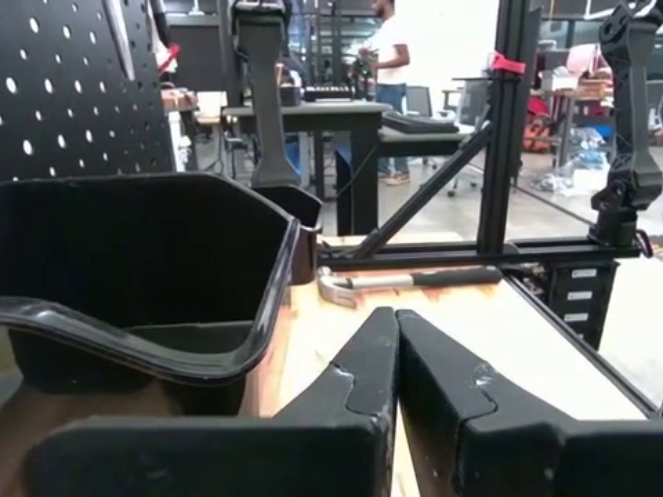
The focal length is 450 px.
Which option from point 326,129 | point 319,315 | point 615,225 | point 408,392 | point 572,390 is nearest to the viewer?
point 408,392

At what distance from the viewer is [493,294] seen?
66.1 cm

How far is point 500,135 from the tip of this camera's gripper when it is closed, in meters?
0.656

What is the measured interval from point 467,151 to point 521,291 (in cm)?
23.8

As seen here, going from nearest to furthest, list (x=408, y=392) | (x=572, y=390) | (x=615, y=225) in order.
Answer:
(x=408, y=392), (x=572, y=390), (x=615, y=225)

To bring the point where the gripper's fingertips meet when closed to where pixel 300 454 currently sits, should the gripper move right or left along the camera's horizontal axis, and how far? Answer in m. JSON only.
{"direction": "left", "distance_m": 0.019}

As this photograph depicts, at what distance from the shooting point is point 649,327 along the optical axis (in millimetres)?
2120

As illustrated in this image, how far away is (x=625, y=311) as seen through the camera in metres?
2.280

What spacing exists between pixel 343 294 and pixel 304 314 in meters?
0.061

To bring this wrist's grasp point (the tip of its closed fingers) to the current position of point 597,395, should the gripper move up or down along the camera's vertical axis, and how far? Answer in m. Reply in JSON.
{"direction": "down", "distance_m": 0.132}

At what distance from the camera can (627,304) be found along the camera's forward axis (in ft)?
7.702

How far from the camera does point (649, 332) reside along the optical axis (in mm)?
2078

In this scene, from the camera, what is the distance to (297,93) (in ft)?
4.136

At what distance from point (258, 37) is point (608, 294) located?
29.16 inches

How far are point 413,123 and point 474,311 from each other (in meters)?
0.835

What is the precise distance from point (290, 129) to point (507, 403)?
1217mm

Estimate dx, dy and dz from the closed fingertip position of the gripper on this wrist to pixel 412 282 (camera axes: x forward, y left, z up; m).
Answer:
(0.569, -0.107, -0.031)

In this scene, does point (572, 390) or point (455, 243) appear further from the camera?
point (455, 243)

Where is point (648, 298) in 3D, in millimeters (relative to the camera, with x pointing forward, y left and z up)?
(2415, -1803, -287)

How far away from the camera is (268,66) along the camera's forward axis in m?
0.664

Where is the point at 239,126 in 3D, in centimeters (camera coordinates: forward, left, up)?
(114.6, 23.0, 30.8)

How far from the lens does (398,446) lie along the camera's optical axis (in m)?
0.402

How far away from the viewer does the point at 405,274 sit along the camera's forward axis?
0.732m

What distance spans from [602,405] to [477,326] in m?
0.177

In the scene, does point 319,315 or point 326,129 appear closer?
point 319,315

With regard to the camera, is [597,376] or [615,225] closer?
[597,376]

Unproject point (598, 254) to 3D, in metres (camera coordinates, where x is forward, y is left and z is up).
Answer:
(0.769, -0.479, -0.011)
